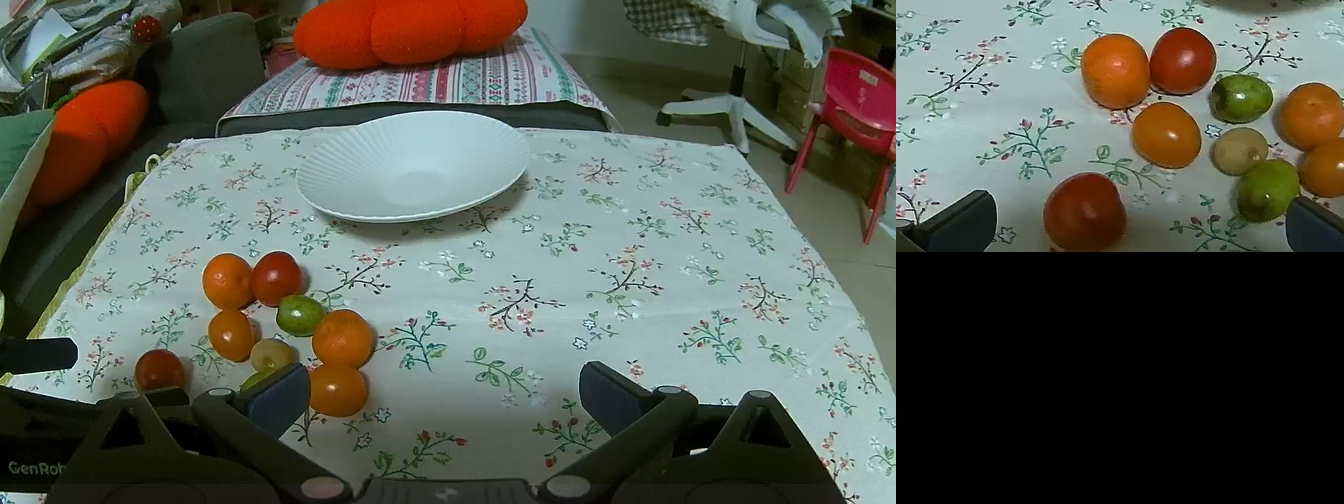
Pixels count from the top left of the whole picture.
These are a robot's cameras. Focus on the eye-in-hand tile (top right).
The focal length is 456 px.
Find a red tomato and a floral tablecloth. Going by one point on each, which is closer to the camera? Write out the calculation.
Red tomato: pixel (1084, 212), depth ~ 19.2 cm
Floral tablecloth: pixel (942, 54), depth ~ 30.5 cm
Comparison: 19.2 < 30.5
Closer: red tomato
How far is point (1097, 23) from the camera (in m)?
0.324
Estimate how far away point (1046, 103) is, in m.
0.268
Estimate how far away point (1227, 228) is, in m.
0.213
